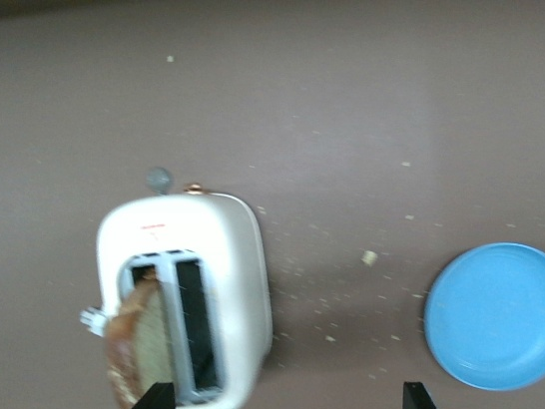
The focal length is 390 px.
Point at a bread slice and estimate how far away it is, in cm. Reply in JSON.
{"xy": [137, 338], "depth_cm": 30.0}
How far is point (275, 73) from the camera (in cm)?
49.8
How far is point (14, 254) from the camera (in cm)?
51.7
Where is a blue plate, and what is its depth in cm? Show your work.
Position in the image: (501, 313)
Edge pixels: (502, 243), (502, 389)
Size in the image = 389 - 243 = 146 px
True size: about 20.0 cm
Depth = focal length * true size / size in the image = 390 * 20.0 / 146 = 53.4 cm
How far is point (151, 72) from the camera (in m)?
0.496
